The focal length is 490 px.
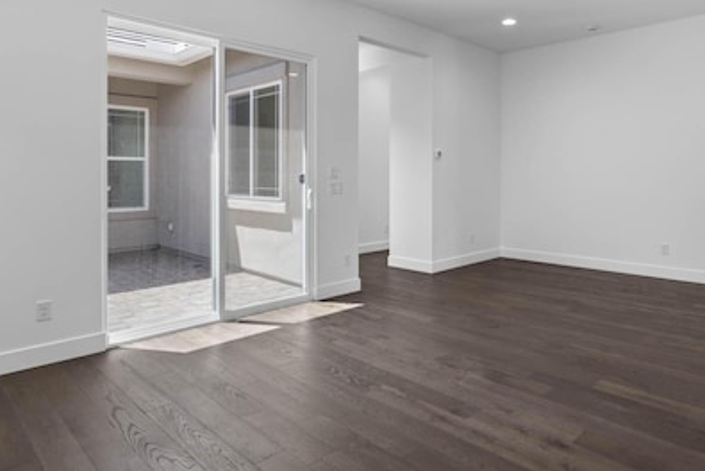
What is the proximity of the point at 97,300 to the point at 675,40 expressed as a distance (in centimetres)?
605

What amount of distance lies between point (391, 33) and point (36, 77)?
3.33 meters

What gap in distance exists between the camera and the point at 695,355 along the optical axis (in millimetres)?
3049

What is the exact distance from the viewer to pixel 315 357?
3389 mm

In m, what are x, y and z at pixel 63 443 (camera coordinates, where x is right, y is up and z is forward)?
(-1.26, -0.91, 2.51)

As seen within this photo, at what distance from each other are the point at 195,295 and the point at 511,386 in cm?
298

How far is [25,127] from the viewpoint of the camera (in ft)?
10.7

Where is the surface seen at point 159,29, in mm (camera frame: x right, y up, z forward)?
(-1423, 1568, 3742)

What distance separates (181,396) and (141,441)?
0.45 metres

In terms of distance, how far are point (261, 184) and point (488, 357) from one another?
250cm

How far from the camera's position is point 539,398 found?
2.62 metres

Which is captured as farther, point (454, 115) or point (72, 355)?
point (454, 115)

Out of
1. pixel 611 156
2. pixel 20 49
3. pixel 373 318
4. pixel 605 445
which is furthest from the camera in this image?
pixel 611 156

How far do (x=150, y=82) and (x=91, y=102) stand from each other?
3.39 feet

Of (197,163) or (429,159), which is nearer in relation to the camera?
(197,163)

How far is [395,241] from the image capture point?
6479mm

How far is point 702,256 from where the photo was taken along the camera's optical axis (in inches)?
193

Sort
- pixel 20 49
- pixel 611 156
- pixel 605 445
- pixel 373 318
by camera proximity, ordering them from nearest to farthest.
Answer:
pixel 605 445
pixel 20 49
pixel 373 318
pixel 611 156

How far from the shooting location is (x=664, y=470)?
1934 mm

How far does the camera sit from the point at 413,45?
5417 millimetres

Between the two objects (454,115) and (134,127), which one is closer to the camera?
(134,127)

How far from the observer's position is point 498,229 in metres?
6.86

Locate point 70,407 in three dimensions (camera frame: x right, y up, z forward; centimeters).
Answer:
(-142, -86, 287)
